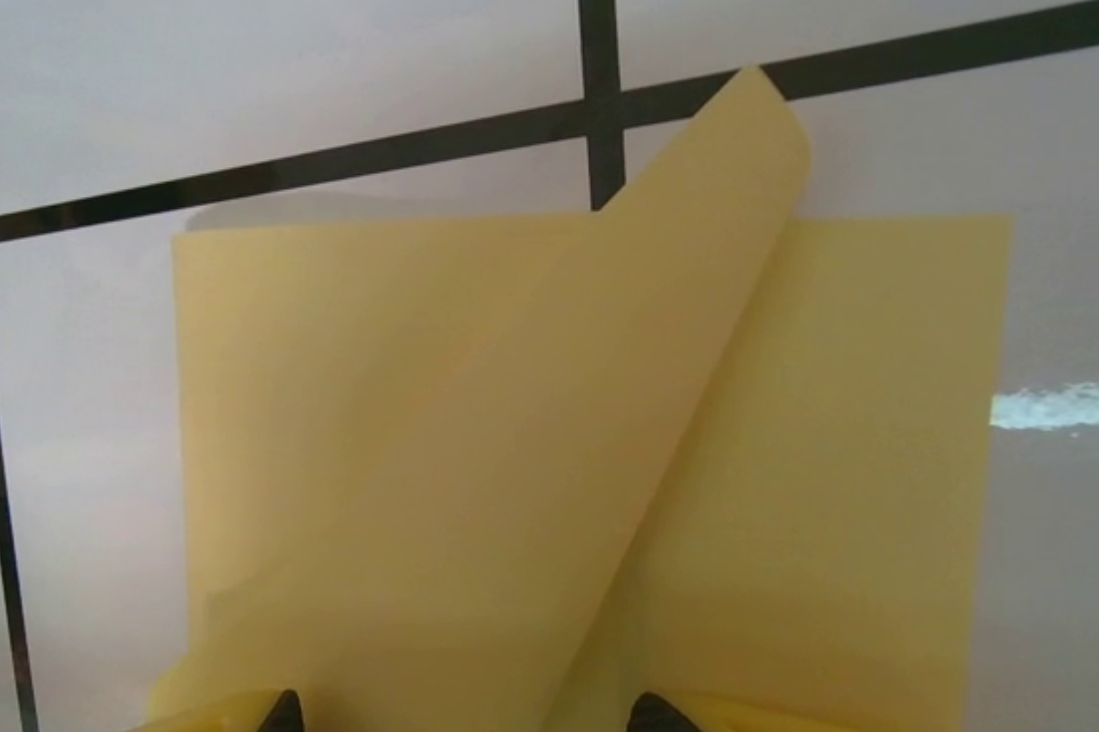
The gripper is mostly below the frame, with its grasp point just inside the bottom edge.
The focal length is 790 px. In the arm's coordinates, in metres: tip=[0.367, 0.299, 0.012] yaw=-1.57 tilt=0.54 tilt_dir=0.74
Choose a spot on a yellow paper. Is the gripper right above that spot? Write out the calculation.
Yellow paper: pixel (427, 627)
Spot straight below the gripper: (486, 717)
Offset right in the image ≈ -0.007 m
Offset up in the image ≈ 0.011 m
Image right, in the arm's axes = (cos(yaw), sin(yaw)) = (cos(-1.57), sin(-1.57)) = (0.001, -1.000)
Image up, in the arm's axes = (-sin(yaw), cos(yaw)) = (1.000, 0.001)
Move = offset right * image right + offset up * image up = -0.007 * (0.001, -1.000) + 0.011 * (1.000, 0.001) = (0.011, 0.007) m
New position = tip + move = (0.367, 0.299) + (0.011, 0.007) = (0.378, 0.306) m
Distance to move = sqrt(0.011^2 + 0.007^2) = 0.013 m
Lined up (within 0.02 m)? 0.013 < 0.02, so yes
